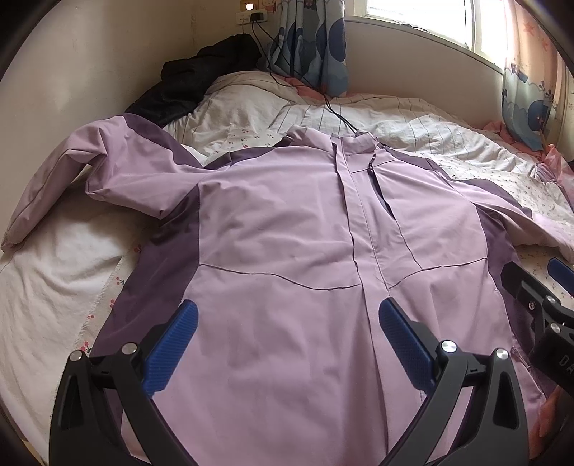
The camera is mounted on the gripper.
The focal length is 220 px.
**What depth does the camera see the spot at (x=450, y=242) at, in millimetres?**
Measured from the camera, the spot at (x=450, y=242) is 222 mm away.

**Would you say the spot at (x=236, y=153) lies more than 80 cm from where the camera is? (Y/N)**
N.

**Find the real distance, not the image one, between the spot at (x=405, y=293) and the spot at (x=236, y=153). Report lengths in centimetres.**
The spot at (x=236, y=153) lies at a distance from the spot at (x=405, y=293) of about 38.5 cm.

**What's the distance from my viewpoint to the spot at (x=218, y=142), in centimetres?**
Seen from the camera, the spot at (x=218, y=142) lies at a depth of 51.1 cm.

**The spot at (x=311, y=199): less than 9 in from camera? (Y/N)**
N.

